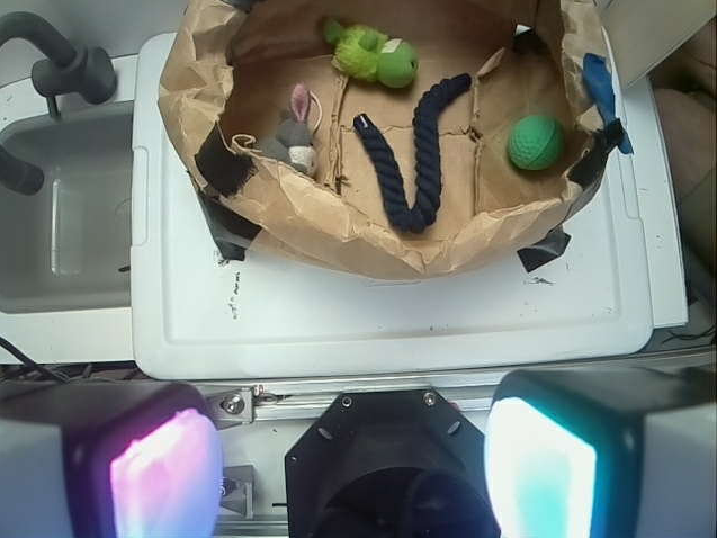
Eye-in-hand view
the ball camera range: 263 millimetres
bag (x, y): column 337, row 230
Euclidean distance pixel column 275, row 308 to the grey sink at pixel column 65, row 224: 218 millimetres
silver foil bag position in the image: Silver foil bag not found
